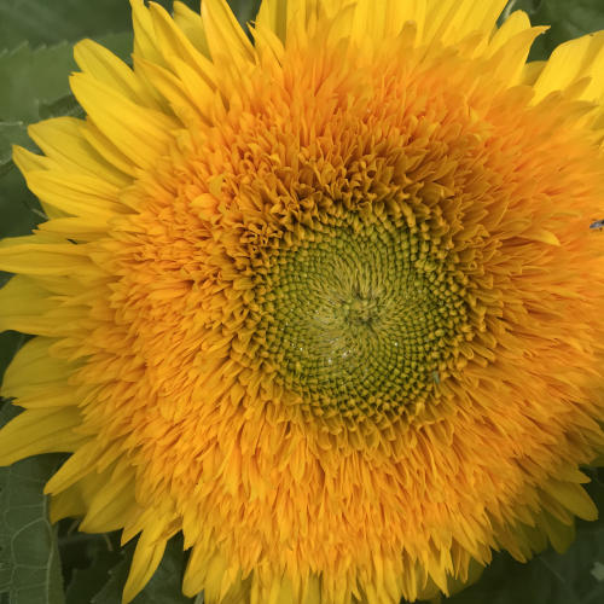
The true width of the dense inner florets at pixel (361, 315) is 50 mm.
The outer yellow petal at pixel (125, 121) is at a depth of 261 mm.
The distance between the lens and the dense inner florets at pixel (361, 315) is 282 mm.
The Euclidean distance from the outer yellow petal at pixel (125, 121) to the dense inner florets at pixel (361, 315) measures 74 mm.
